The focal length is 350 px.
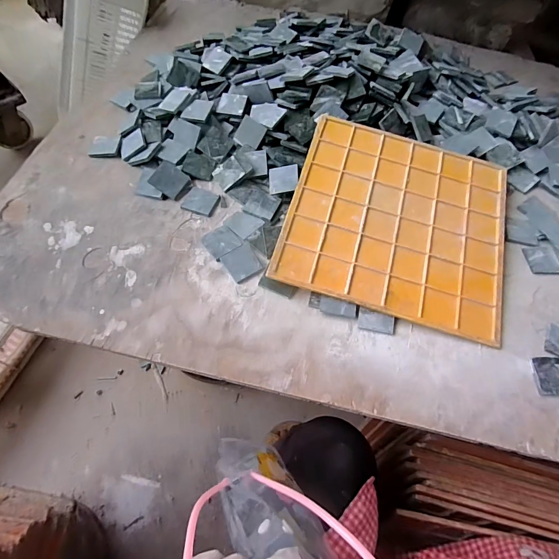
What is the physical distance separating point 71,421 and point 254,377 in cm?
66.8

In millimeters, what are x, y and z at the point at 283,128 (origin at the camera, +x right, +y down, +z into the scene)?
(8, -263, 615)

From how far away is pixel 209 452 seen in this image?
2.785 ft

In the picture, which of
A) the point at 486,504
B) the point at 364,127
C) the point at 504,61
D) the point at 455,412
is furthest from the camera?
the point at 504,61

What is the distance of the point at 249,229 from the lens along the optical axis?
55.3cm

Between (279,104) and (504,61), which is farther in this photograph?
(504,61)

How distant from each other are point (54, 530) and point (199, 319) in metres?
0.314

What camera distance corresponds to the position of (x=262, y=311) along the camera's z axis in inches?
19.38

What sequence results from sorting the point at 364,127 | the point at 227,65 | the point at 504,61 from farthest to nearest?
1. the point at 504,61
2. the point at 227,65
3. the point at 364,127

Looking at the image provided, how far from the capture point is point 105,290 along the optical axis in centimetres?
50.0

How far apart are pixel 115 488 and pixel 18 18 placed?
1893mm

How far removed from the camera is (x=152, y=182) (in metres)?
0.567

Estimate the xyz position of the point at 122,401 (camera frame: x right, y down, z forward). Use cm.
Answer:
(-40.0, 31.0, 89.8)

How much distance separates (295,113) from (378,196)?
21.8 cm

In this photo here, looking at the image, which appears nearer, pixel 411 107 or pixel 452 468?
pixel 452 468

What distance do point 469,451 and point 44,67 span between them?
186.0 centimetres

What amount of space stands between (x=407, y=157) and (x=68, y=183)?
0.563 m

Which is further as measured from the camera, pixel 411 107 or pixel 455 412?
pixel 411 107

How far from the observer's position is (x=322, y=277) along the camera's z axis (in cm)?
48.9

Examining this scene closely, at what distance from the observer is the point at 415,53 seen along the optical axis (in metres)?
0.699

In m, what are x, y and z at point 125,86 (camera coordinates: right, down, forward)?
(-0.306, -0.383, 0.700)

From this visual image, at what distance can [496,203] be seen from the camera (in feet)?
1.809

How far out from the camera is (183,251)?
0.533 metres
